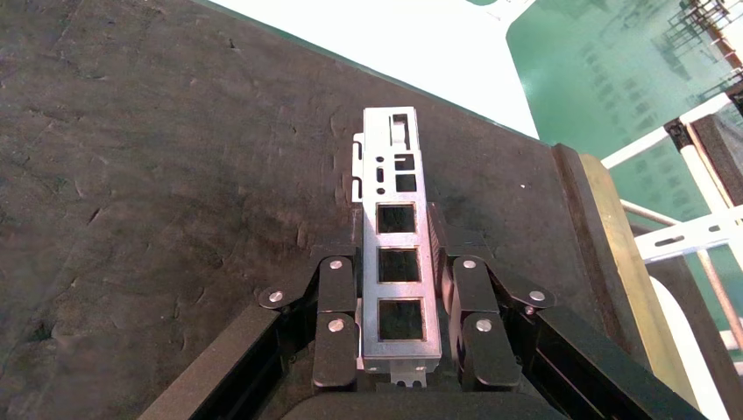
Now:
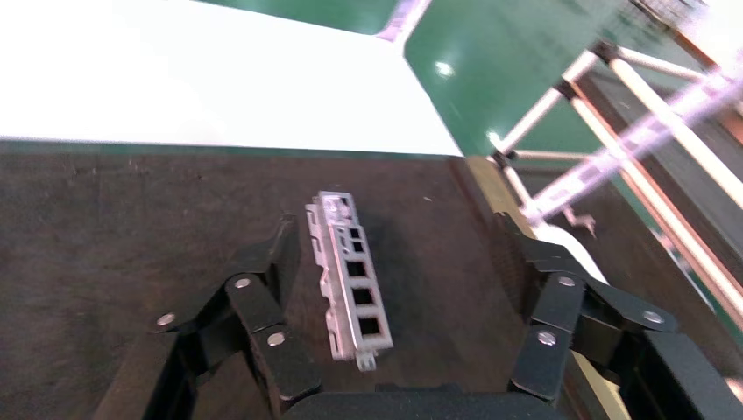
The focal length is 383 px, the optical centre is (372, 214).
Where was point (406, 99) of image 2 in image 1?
[497, 86]
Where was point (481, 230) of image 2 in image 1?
[583, 251]
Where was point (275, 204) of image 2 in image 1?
[324, 118]
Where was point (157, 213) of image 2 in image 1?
[152, 67]
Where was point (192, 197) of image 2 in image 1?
[211, 66]
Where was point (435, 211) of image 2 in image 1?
[530, 205]
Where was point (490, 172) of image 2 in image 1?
[604, 181]
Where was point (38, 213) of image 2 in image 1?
out of view
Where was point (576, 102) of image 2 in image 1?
[686, 150]
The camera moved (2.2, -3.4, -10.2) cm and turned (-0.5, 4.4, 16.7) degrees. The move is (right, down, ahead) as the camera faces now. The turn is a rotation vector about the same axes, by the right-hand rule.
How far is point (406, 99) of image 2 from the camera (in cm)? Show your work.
In image 1: (497, 86)
Lens distortion: small
With the camera's turn undone = (497, 86) rotated by (0.5, -4.4, -16.7) degrees = (424, 59)
Disparity in y = 59 - 99 = -40 px
Pixels from centre = 59 - 214 = -155 px
Depth = (focal length * move down - pixels from centre * move ahead) / disparity = (383 * (-3.4) - (-155) * (-10.2)) / (-40) = (-1302.2 - 1581) / (-40) = -2883.2 / (-40) = 72.1 cm
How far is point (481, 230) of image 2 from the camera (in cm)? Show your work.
In image 1: (583, 251)
Lens distortion: small
With the camera's turn undone = (583, 251) rotated by (0.5, -4.4, -16.7) degrees = (548, 191)
Disparity in x = 548 - 481 = 67 px
Pixels from centre = 548 - 372 = 176 px
Depth = (focal length * move right - pixels from centre * move ahead) / disparity = (383 * 2.2 - 176 * (-10.2)) / 67 = (842.6 - (-1795.2)) / 67 = 2637.8 / 67 = 39.4 cm
